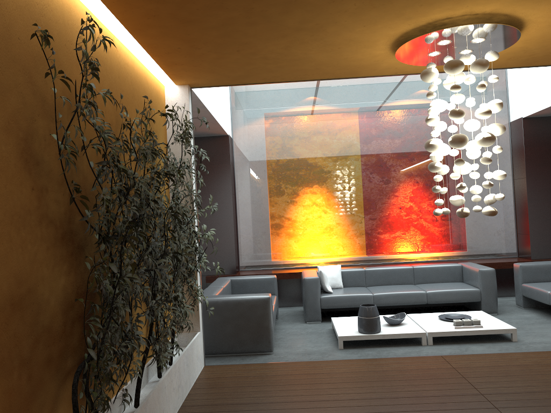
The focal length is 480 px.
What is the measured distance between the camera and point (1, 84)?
84.3 inches

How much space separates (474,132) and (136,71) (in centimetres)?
652

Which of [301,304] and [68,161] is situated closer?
[68,161]

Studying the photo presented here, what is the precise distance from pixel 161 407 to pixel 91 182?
1710 millimetres

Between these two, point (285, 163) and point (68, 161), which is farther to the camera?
point (285, 163)

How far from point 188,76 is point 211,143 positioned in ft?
11.4

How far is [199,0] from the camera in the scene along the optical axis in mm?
3124

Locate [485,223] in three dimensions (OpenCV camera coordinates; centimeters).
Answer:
(375, 30, 851)

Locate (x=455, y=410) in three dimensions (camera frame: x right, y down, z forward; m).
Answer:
(1.38, 1.56, 3.65)

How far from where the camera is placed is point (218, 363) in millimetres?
5188

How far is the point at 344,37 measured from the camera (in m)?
3.92

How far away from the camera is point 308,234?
862cm

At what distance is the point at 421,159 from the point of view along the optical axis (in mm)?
8570

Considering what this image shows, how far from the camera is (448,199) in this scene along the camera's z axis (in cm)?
854

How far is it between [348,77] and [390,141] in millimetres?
3763

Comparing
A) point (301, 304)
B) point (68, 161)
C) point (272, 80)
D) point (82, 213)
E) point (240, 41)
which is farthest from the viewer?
point (301, 304)

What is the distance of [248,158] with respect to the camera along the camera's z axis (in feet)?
28.5

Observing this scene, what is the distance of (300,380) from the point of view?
4479mm

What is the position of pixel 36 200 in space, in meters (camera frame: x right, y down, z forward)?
(-1.19, -0.03, 2.39)

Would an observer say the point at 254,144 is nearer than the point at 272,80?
No

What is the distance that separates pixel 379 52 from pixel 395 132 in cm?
444

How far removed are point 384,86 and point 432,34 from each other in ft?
16.4

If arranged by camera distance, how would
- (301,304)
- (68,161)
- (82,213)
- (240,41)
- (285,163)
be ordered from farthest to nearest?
(285,163) → (301,304) → (240,41) → (82,213) → (68,161)
